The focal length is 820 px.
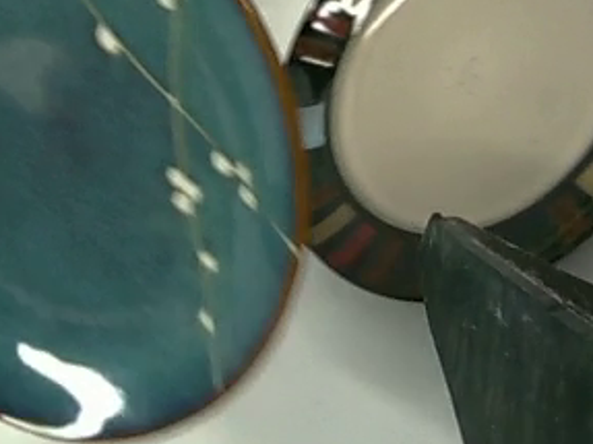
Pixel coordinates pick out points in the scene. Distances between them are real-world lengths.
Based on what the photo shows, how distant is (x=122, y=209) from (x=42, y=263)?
0.04 metres

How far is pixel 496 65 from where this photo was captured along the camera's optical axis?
38.5 cm

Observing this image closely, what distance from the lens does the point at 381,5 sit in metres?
0.44

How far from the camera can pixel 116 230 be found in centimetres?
26.8

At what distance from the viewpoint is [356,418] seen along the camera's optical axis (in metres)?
0.40

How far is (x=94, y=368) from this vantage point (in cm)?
28.4

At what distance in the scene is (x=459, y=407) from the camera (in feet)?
0.45

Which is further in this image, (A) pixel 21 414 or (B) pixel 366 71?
(B) pixel 366 71

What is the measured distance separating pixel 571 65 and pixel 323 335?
0.17 meters

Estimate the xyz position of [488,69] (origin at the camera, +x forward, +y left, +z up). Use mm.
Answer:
(387, -88, 71)

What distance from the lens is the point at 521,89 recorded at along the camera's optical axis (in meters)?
0.37

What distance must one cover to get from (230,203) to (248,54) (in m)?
0.05

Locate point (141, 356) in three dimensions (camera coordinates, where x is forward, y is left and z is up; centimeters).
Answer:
(27.5, 5.2, -4.5)

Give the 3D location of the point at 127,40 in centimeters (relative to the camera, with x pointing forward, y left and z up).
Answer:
(24.2, 5.2, 5.6)

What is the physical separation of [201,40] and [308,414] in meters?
0.24

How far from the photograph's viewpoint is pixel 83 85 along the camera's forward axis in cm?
25.6

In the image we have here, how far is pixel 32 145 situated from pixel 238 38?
93 mm

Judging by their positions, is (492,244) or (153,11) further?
(153,11)

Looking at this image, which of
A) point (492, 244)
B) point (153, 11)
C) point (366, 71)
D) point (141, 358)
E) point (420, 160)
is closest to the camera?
point (492, 244)

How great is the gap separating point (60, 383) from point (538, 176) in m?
0.21

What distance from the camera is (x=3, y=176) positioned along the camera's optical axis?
0.28 meters

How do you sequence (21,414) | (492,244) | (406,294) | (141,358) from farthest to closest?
(406,294), (21,414), (141,358), (492,244)

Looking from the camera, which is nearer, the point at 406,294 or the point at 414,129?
the point at 406,294
